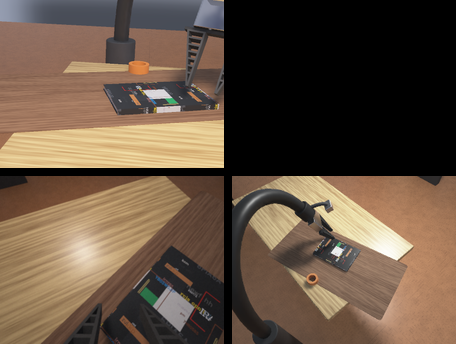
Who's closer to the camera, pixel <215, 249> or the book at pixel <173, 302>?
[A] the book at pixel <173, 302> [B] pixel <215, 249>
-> A
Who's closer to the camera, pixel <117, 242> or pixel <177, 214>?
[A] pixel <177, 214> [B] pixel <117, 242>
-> B
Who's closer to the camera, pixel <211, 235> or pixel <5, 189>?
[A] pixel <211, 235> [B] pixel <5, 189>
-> A
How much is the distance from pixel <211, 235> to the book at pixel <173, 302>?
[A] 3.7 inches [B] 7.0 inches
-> B
